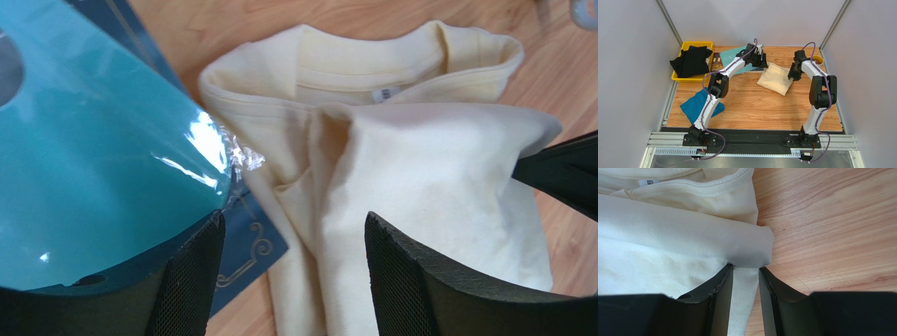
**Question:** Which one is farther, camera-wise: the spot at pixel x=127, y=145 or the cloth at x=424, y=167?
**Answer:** The cloth at x=424, y=167

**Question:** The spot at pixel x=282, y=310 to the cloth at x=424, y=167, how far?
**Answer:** 4.6 inches

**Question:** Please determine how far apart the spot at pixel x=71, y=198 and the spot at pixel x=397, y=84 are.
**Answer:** 7.9 inches

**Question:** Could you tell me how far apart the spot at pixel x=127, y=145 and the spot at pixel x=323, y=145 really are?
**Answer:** 3.6 inches

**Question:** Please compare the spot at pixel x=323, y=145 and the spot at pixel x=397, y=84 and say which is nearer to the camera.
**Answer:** The spot at pixel x=323, y=145

